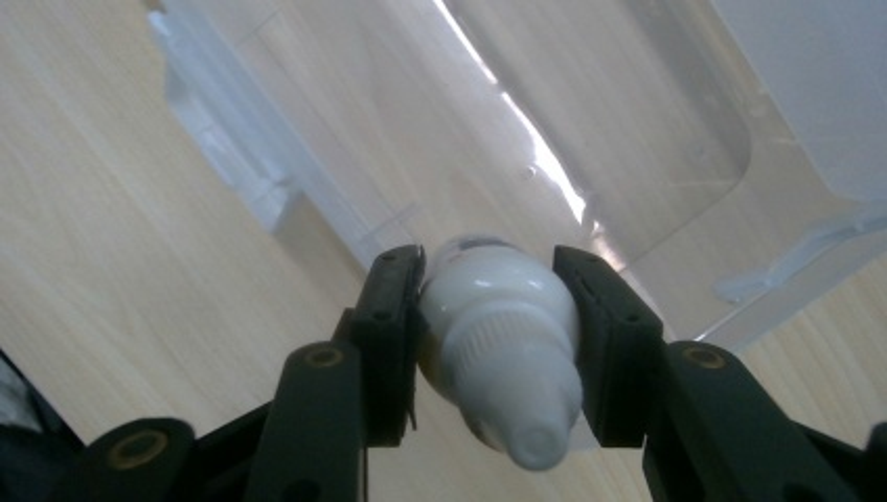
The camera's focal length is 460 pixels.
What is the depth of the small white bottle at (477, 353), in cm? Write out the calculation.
Physical size ≈ 2.7 cm
Opposite edges: (423, 353), (574, 353)
Size in the image = 574 - 423 = 151 px
Depth = focal length × physical size / size in the image = 460 × 2.7 / 151 = 8.2 cm
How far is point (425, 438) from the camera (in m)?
0.26
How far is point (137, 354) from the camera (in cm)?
24.8
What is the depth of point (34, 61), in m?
0.23
